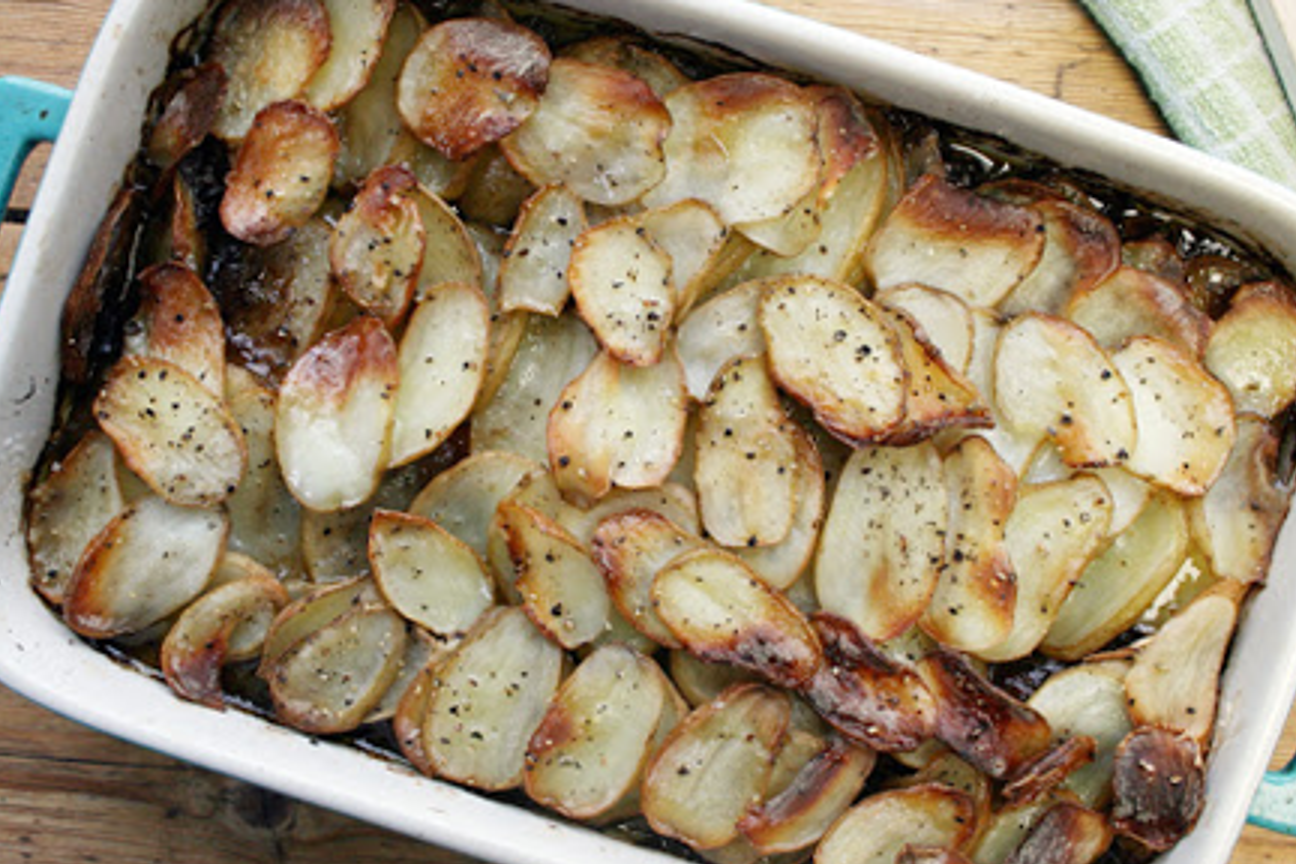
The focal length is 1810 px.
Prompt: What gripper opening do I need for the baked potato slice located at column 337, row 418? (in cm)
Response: 2.8 centimetres

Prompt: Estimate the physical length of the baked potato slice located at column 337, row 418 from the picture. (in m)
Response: 0.048 metres

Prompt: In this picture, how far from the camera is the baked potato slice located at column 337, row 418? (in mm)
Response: 441 millimetres

